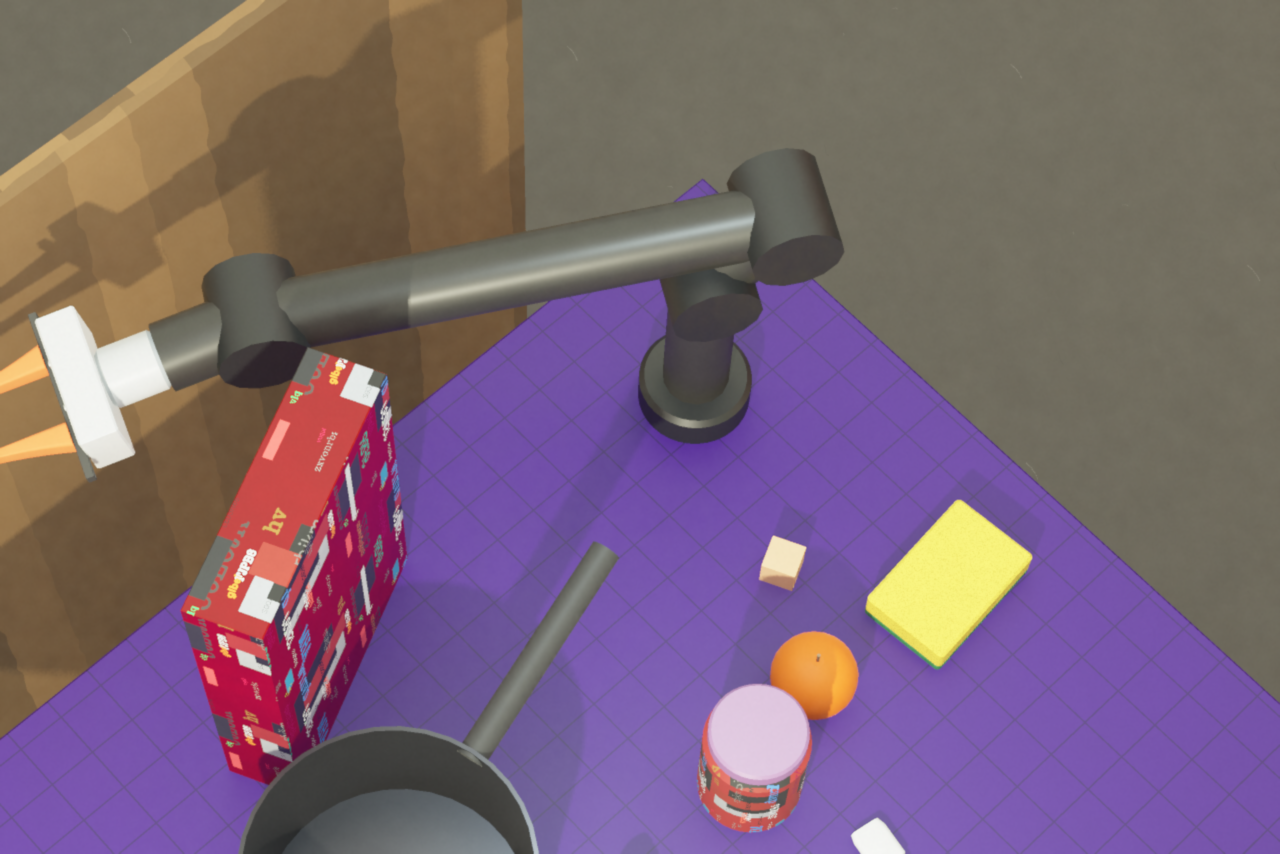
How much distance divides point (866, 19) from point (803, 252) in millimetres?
1308

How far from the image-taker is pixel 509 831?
192.2 centimetres

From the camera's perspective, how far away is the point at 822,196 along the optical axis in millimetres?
1891

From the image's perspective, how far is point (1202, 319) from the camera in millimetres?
2972

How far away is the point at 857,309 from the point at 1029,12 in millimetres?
444

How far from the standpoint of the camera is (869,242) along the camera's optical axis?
9.852 ft

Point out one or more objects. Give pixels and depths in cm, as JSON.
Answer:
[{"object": "block", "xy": [782, 563], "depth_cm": 202.9}, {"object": "box", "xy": [300, 568], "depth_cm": 173.6}]

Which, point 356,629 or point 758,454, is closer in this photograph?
point 356,629

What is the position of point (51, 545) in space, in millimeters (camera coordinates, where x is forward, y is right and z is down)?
(2354, -502, 101)

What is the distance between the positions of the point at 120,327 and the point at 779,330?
1.704ft

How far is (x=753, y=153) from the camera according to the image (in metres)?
3.050

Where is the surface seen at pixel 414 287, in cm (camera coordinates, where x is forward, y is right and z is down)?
(189.1, -15.5, -9.6)

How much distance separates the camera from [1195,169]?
120.37 inches

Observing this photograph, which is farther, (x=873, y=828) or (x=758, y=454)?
(x=758, y=454)

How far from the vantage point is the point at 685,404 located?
6.809 feet

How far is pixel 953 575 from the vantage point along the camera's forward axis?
2.027m

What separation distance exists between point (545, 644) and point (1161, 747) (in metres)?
0.466
